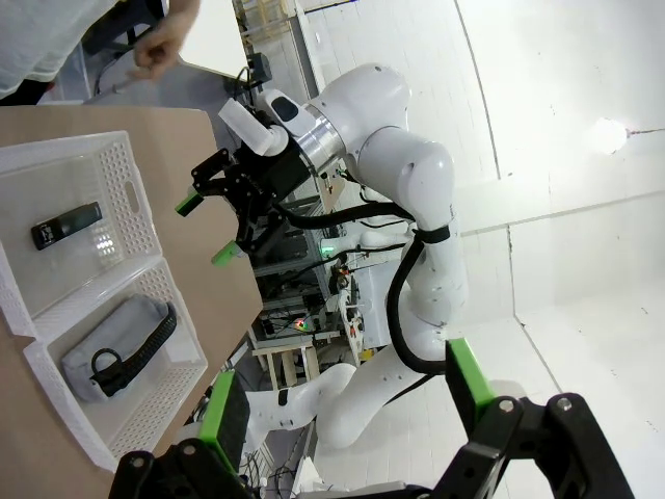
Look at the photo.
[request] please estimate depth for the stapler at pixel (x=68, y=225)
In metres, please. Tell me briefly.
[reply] 0.41 m, roughly.
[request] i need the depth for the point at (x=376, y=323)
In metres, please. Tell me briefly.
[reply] Its depth is about 2.70 m.
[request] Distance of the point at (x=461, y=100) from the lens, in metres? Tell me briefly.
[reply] The depth is 3.64 m.
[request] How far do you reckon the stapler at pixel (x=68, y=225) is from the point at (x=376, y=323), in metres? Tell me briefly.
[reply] Roughly 2.44 m.
